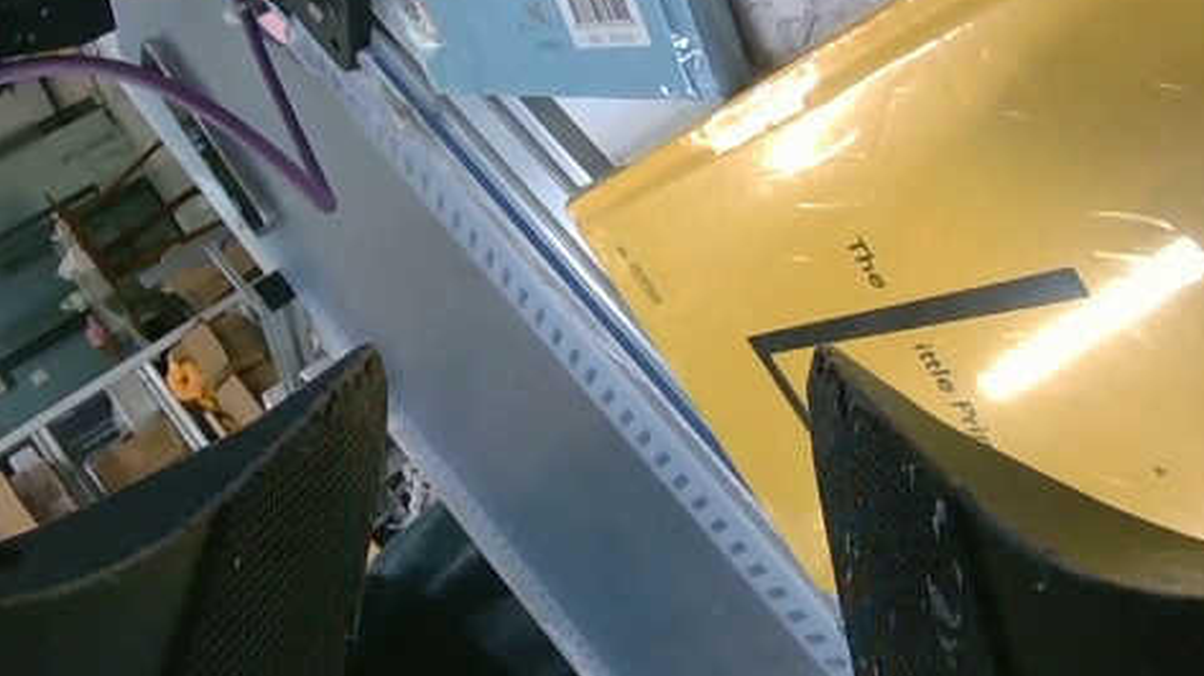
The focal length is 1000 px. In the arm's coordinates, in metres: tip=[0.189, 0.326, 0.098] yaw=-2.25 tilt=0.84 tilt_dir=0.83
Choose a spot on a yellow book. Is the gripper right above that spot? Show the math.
Yellow book: at (1095, 190)
Spot straight below the gripper: (902, 134)
Error right in the image ≈ 0.035 m
Error up in the image ≈ 0.011 m, after correcting for the viewing angle (in raw pixels, the point is below the landing spot)
Image right, in the arm's axes = (cos(yaw), sin(yaw)) = (cos(-2.25), sin(-2.25)) = (-0.628, -0.778)
Image up, in the arm's axes = (-sin(yaw), cos(yaw)) = (0.778, -0.628)
Move = error right × image right + error up × image up = 0.035 × (-0.628, -0.778) + 0.011 × (0.778, -0.628) = (-0.013, -0.034) m
Goal = tip + move = (0.189, 0.326) + (-0.013, -0.034) = (0.176, 0.292) m
Distance to move = √((-0.013)² + (-0.034)²) = 0.036 m
Lined up (within 0.02 m)? 0.036 ≥ 0.02, so no
